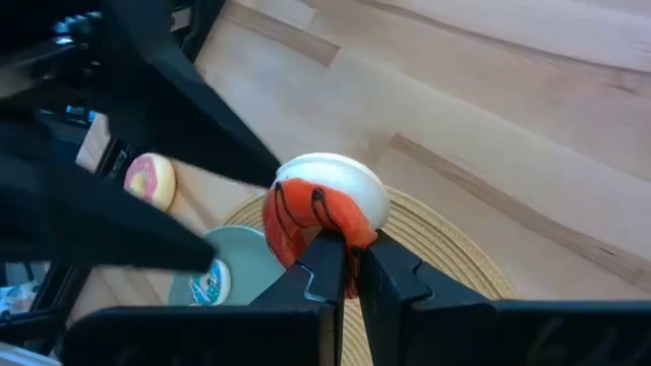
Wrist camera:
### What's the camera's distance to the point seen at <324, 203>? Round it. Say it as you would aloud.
nine centimetres

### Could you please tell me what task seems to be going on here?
The gripper seems to be picking up or placing a red item with dark stripes over the round mat.

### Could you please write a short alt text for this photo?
A black gripper holds a soft-looking red item with dark stripes above a wooden table with a round woven mat.

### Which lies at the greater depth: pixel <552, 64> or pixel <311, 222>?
pixel <552, 64>

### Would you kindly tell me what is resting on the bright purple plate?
The plate is actually a pale blue-green rather than purple, and a round white and teal item is resting on it.

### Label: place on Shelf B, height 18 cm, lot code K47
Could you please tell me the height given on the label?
The label gives a height of 18 cm.

